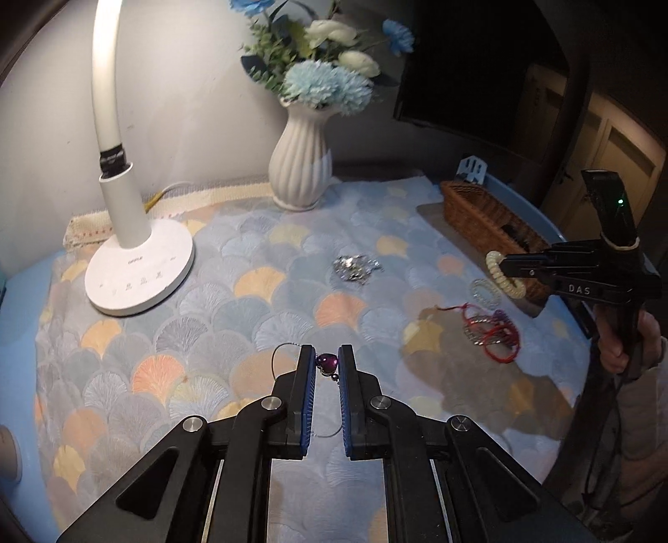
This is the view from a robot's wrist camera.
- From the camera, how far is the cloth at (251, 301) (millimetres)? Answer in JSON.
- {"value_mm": 258}
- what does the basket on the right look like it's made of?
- it looks like it's woven from brown wicker.
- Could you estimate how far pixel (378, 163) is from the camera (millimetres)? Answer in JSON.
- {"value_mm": 516}
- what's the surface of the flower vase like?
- it's white with ridges running up and down its sides.
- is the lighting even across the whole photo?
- no, the table is lit up while the right side of the room is quite dark.
